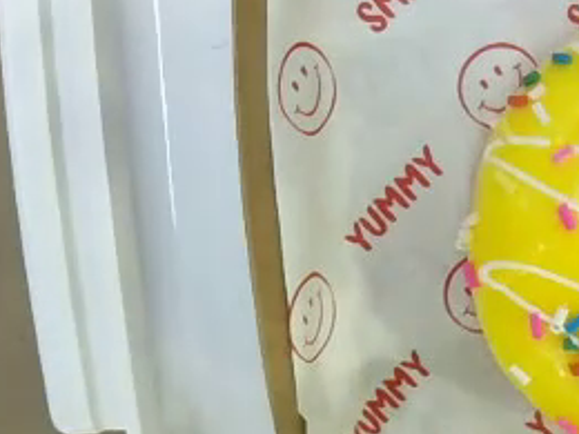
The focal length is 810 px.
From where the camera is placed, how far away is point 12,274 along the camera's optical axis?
0.187 m

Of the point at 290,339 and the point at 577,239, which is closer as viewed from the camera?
the point at 577,239

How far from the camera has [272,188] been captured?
150 mm

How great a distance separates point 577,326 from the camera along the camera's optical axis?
5.28 inches

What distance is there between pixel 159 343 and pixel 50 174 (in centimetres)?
4.7

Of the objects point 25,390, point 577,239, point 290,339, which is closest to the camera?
point 577,239

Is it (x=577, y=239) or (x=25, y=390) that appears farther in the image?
(x=25, y=390)

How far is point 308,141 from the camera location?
162 millimetres

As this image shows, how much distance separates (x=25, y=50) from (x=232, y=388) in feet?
0.285

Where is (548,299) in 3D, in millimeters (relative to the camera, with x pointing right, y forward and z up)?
(45, 135, -14)

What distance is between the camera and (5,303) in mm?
188

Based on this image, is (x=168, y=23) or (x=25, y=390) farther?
(x=25, y=390)

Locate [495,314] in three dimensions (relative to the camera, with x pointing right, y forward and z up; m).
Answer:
(0.038, 0.144, -0.018)

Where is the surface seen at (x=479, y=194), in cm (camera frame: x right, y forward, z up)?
(3.4, 14.4, 0.4)

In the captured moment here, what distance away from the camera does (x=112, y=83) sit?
0.160 m

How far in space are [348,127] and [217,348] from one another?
0.187ft

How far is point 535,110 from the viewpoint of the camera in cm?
13.6

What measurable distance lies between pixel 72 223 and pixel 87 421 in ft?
0.136

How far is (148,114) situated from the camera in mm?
169

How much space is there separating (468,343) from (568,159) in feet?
0.190

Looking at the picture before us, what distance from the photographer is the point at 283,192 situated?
0.159m

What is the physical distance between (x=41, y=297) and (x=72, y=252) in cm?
1.2

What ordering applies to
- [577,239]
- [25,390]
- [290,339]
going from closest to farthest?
[577,239], [290,339], [25,390]
